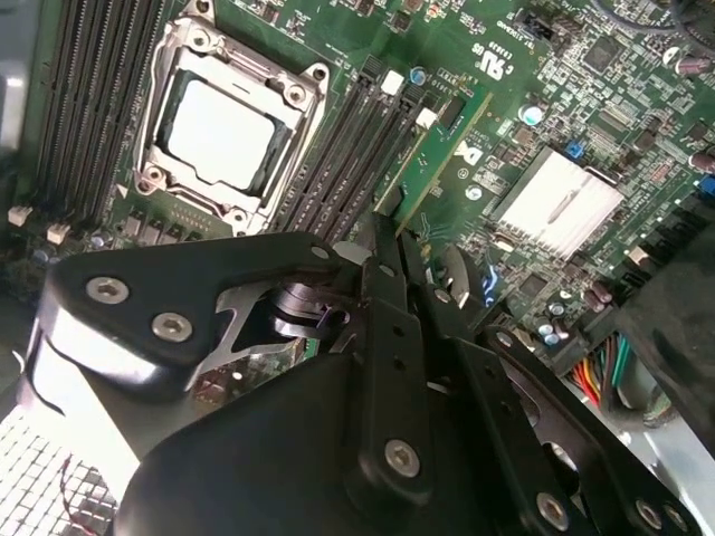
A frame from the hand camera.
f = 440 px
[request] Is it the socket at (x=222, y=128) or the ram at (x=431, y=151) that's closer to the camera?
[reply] The closer one is the ram.
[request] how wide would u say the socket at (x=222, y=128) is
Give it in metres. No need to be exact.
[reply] Somewhere near 0.08 m.
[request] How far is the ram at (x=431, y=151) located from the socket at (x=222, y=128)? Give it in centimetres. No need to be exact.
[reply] It's about 10 cm.
